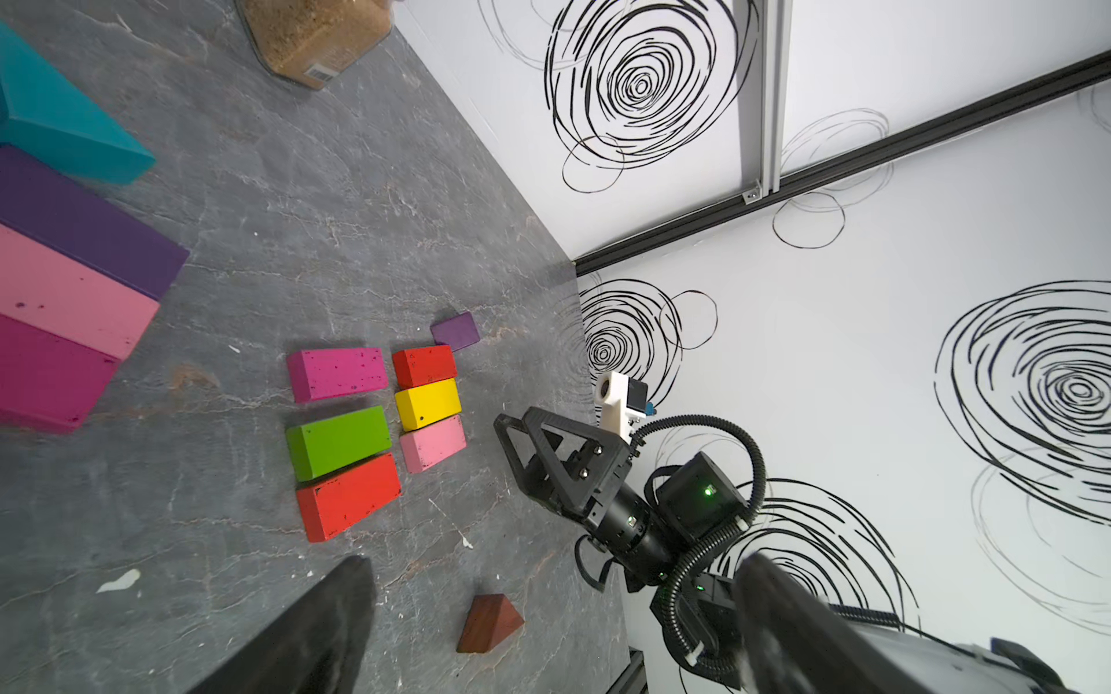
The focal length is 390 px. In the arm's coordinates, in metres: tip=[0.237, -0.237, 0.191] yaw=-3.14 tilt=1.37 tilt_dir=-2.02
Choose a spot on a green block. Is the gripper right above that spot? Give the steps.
Green block: pixel (330, 444)
Spot straight below the gripper: (144, 599)
Gap right in the image ≈ 0.047 m
Gap up in the image ≈ 0.078 m
Image right, in the arm's axes = (cos(yaw), sin(yaw)) = (cos(-3.14), sin(-3.14)) = (-1.000, -0.002)
Image up, in the arm's axes = (-sin(yaw), cos(yaw)) = (0.002, -1.000)
Move = gap right × image right + gap up × image up = 0.047 × (-1.000, -0.002) + 0.078 × (0.002, -1.000) = (-0.047, -0.078) m
Target = tip + move = (0.237, -0.237) + (-0.047, -0.078) = (0.190, -0.315) m
Distance to move = √((-0.047)² + (-0.078)²) = 0.091 m
Lined up (within 0.02 m)? 0.091 ≥ 0.02, so no
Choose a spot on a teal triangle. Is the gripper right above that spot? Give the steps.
Teal triangle: pixel (94, 136)
Spot straight below the gripper: (144, 599)
Gap right in the image ≈ -0.101 m
Gap up in the image ≈ 0.144 m
Image right, in the arm's axes = (cos(yaw), sin(yaw)) = (cos(-3.14), sin(-3.14)) = (-1.000, -0.002)
Image up, in the arm's axes = (-sin(yaw), cos(yaw)) = (0.002, -1.000)
Move = gap right × image right + gap up × image up = -0.101 × (-1.000, -0.002) + 0.144 × (0.002, -1.000) = (0.101, -0.144) m
Target = tip + move = (0.237, -0.237) + (0.101, -0.144) = (0.338, -0.381) m
Distance to move = √(0.101² + (-0.144)²) = 0.176 m
Lined up (within 0.02 m)? 0.176 ≥ 0.02, so no
